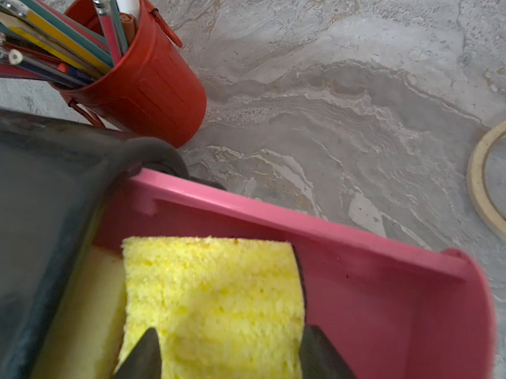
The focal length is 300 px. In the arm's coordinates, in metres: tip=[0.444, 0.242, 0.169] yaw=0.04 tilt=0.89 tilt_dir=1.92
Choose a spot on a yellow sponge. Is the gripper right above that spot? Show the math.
Yellow sponge: at (217, 282)
Spot straight below the gripper: (236, 345)
Offset right in the picture ≈ -0.006 m
Offset up in the picture ≈ 0.018 m
Picture right, in the arm's axes = (cos(yaw), sin(yaw)) = (cos(0.04), sin(0.04)) = (0.999, 0.040)
Picture up, in the arm's axes = (-sin(yaw), cos(yaw)) = (-0.040, 0.999)
Move = offset right × picture right + offset up × picture up = -0.006 × (0.999, 0.040) + 0.018 × (-0.040, 0.999) = (-0.007, 0.018) m
Target = tip + move = (0.444, 0.242) + (-0.007, 0.018) = (0.437, 0.260) m
Length of the move = √((-0.007)² + 0.018²) = 0.019 m
Lined up (within 0.02 m)? 0.019 < 0.02, so yes
